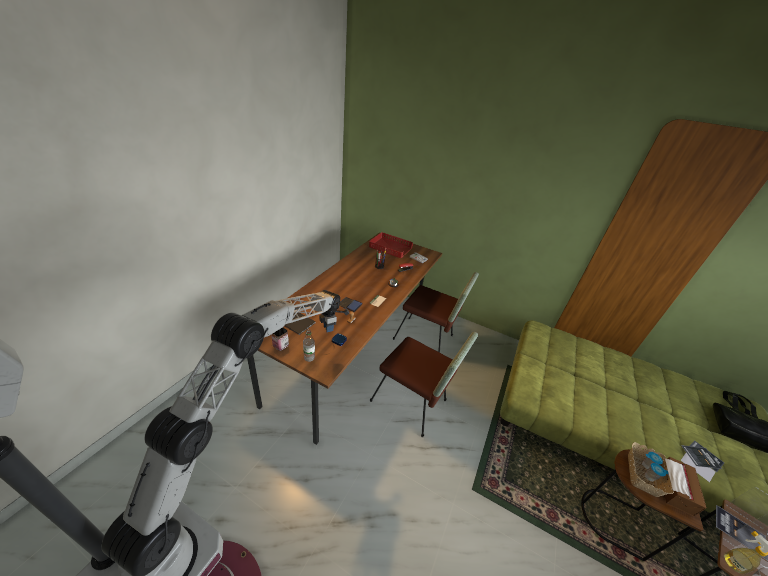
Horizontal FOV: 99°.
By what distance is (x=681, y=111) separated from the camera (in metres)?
2.047

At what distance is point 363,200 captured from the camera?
3453 mm

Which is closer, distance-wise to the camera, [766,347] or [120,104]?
[120,104]

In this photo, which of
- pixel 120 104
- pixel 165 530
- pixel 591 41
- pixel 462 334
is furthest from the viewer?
pixel 462 334

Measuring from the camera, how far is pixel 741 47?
5.973 feet

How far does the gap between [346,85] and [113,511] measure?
3.487 meters

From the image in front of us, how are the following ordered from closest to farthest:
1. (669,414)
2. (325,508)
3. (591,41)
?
(325,508) → (591,41) → (669,414)

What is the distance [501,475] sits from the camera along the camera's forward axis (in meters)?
2.209

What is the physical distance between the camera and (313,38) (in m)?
2.463

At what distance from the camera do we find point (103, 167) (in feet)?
5.231

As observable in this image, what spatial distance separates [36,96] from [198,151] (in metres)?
0.723

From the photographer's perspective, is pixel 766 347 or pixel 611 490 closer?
pixel 611 490

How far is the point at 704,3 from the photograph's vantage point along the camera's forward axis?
1.809m

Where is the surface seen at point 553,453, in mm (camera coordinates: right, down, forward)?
(1232, 1203, 2378)

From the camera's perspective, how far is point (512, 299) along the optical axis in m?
3.185

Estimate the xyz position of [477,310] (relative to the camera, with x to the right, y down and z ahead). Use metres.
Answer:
(0.980, 0.236, 3.430)

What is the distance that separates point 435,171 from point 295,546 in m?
2.883

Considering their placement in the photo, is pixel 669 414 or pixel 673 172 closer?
pixel 673 172

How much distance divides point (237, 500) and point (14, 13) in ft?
7.962

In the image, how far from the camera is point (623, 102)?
215.2cm

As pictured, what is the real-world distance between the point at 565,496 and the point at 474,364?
45.48 inches

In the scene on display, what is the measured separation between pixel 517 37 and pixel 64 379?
348.4 centimetres

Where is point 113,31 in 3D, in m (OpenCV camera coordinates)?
(-1.202, -1.140, 1.454)
